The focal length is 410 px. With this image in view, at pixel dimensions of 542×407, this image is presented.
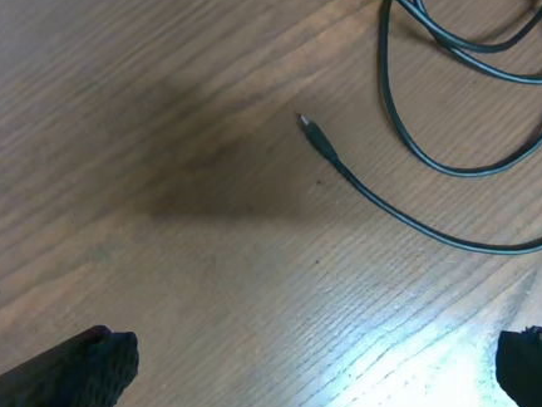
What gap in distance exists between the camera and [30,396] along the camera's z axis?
0.071 metres

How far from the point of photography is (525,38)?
0.248m

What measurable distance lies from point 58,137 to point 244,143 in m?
0.117

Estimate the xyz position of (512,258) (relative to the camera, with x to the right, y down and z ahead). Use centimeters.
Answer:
(14.7, 3.3, 23.2)

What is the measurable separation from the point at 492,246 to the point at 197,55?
0.221 meters

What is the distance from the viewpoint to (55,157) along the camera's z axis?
0.888 feet

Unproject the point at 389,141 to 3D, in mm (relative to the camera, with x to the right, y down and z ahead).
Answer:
(75, -39, 249)

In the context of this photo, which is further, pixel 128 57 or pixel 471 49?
pixel 128 57

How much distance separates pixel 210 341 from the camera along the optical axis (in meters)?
0.246

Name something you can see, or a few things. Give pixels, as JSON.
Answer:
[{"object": "looped cable", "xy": [385, 69]}]

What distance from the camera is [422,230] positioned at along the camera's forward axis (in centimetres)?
23.9

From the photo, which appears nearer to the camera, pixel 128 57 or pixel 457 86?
pixel 457 86

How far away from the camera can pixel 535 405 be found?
0.081 meters

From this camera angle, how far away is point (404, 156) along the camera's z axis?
0.247 meters

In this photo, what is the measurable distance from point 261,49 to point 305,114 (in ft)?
0.171

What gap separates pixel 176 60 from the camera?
27.1cm

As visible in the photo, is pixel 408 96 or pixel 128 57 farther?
pixel 128 57

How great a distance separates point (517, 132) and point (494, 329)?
0.123 meters
